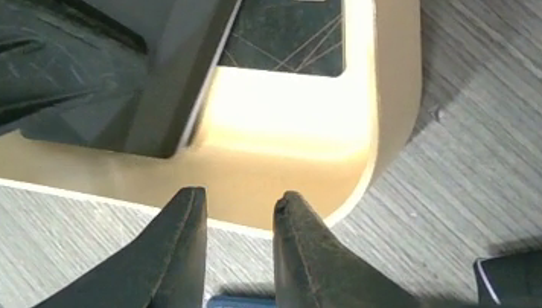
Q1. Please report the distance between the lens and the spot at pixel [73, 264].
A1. About 12.5in

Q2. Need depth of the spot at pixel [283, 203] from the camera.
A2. About 5.2in

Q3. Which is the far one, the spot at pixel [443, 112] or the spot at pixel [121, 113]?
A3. The spot at pixel [121, 113]

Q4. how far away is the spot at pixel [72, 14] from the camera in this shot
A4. About 7.3in

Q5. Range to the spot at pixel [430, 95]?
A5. About 7.6in

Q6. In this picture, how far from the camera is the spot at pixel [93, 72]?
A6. About 7.7in

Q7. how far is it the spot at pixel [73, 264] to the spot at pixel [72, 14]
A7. About 6.5in

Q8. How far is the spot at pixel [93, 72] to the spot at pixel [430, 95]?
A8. About 3.9in

